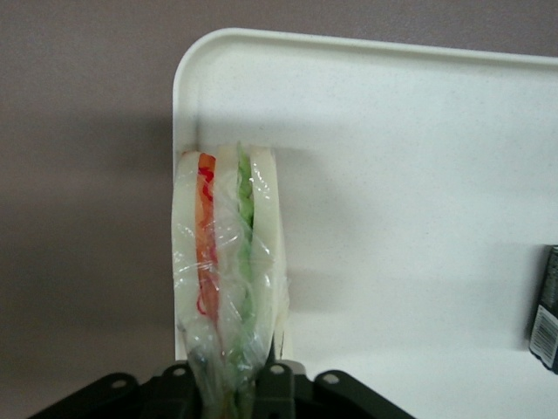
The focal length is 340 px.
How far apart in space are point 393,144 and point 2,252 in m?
0.269

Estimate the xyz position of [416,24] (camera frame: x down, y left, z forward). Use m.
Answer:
(-0.097, -0.069, 0.172)

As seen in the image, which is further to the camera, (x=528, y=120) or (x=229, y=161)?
(x=528, y=120)

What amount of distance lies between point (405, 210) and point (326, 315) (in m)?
0.086

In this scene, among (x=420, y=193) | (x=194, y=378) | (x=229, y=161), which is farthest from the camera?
(x=420, y=193)

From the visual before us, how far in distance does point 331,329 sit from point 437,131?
0.462 feet

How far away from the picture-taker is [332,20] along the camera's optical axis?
0.175 metres

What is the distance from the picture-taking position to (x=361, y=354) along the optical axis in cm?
23.3

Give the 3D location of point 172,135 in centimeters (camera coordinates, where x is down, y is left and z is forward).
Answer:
(-4.6, 6.5, 20.0)

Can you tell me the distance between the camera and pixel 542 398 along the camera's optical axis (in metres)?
0.235

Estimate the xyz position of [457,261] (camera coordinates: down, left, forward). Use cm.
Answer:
(3.0, -11.0, 21.0)

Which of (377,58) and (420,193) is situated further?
(420,193)

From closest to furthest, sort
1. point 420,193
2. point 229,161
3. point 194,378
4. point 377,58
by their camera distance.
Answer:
1. point 194,378
2. point 229,161
3. point 377,58
4. point 420,193

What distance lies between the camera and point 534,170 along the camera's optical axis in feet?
0.629

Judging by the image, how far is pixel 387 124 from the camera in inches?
7.34

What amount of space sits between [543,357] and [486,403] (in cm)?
5.6

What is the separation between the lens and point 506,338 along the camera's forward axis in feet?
0.735

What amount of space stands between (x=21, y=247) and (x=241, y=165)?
0.186m

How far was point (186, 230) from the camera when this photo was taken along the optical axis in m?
0.138

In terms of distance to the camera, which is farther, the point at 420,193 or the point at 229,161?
the point at 420,193

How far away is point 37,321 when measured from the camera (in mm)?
250

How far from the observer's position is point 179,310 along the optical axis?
0.424 ft

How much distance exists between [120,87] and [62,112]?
41 millimetres
